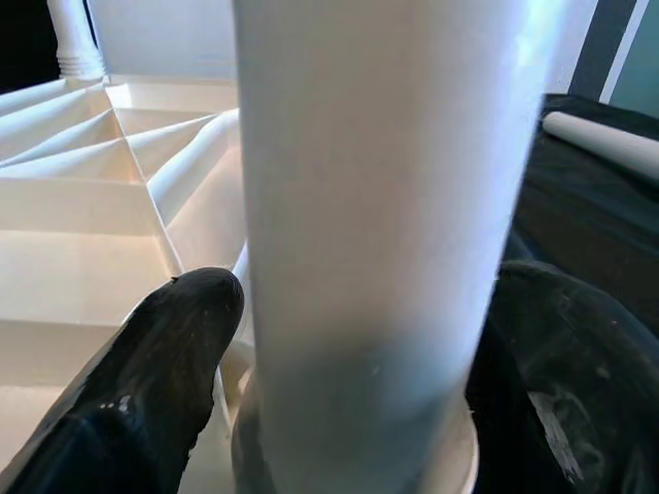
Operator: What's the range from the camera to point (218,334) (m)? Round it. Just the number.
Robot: 0.08
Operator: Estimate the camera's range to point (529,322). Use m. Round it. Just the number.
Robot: 0.07
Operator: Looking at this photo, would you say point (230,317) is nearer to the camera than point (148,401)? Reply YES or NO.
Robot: NO.
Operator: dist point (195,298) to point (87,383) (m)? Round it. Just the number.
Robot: 0.02
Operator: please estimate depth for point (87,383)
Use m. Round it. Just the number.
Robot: 0.06
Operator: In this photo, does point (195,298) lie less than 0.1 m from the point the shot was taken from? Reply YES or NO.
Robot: YES.
